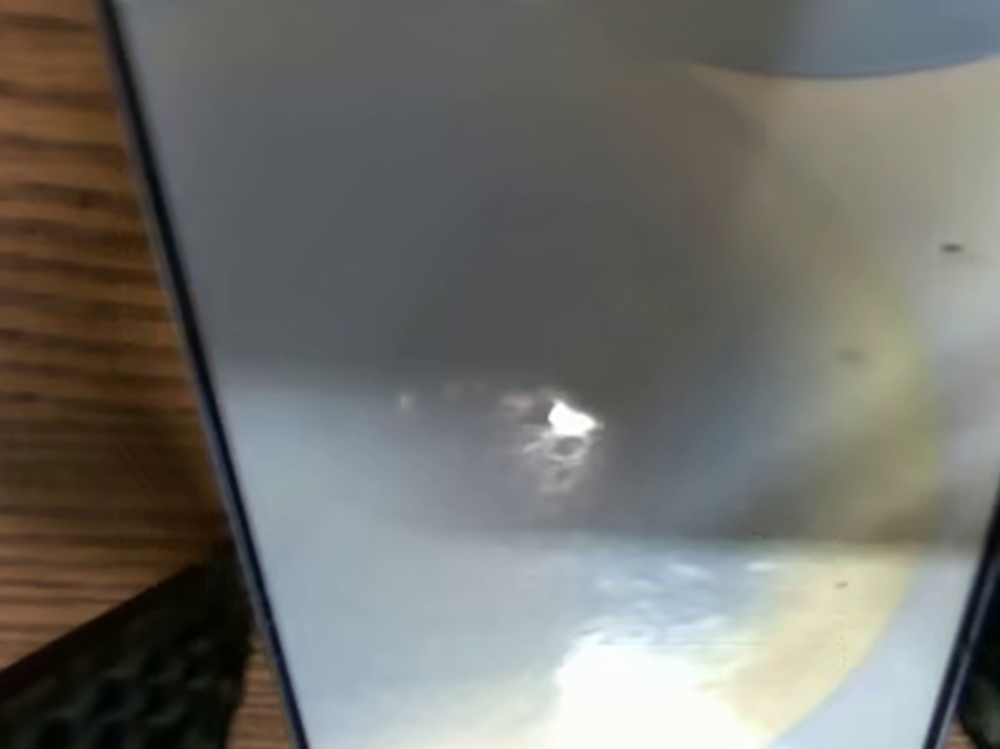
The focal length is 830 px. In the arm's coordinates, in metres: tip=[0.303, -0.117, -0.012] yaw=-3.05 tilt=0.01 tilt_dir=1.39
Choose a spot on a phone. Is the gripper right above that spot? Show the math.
Phone: at (630, 133)
Going straight down, the gripper lands at: (598, 605)
Offset right in the picture ≈ 0.001 m
Offset up in the picture ≈ 0.057 m
Picture right, in the arm's axes = (cos(yaw), sin(yaw)) = (cos(-3.05), sin(-3.05)) = (-0.996, -0.091)
Picture up, in the arm's axes = (-sin(yaw), cos(yaw)) = (0.091, -0.996)
Move = offset right * picture right + offset up * picture up = 0.001 * (-0.996, -0.091) + 0.057 * (0.091, -0.996) = (0.004, -0.057) m
Target = tip + move = (0.303, -0.117) + (0.004, -0.057) = (0.307, -0.174) m
Distance to move = sqrt(0.004^2 + (-0.057)^2) = 0.057 m
Lined up (within 0.02 m)? 0.057 >= 0.02, so no
